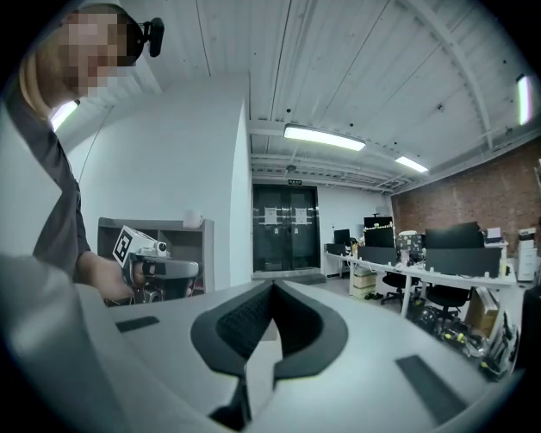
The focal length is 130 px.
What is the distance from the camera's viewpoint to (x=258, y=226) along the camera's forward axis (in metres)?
3.583

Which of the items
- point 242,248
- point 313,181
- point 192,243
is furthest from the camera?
point 313,181

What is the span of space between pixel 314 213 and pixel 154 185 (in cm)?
373.5

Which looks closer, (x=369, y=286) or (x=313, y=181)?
(x=369, y=286)

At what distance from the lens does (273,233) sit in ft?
11.764

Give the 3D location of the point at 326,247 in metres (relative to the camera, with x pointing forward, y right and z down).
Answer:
(3.532, 1.601, 0.885)

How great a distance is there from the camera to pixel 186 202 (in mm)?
718

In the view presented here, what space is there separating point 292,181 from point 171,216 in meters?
2.658

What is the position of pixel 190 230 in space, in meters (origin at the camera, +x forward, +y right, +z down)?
(0.563, -0.379, 0.068)

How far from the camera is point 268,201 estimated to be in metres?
3.713

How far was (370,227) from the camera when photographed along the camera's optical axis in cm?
329.0

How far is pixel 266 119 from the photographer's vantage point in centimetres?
169.3

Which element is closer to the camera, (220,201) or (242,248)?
(220,201)

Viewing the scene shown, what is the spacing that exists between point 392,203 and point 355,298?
3776mm

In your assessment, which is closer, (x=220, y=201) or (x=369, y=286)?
(x=220, y=201)

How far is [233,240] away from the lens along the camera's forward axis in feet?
2.642

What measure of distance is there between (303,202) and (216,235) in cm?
339.7

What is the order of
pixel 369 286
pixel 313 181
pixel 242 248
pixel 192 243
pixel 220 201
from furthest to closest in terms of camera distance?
1. pixel 313 181
2. pixel 369 286
3. pixel 242 248
4. pixel 220 201
5. pixel 192 243

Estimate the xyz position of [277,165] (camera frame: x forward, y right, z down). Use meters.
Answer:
(3.067, 0.179, -1.262)

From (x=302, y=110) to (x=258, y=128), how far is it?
68.9 cm

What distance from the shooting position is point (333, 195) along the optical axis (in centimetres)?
385.0

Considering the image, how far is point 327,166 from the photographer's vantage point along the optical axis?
269.2 cm

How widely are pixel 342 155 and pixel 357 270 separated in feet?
7.864
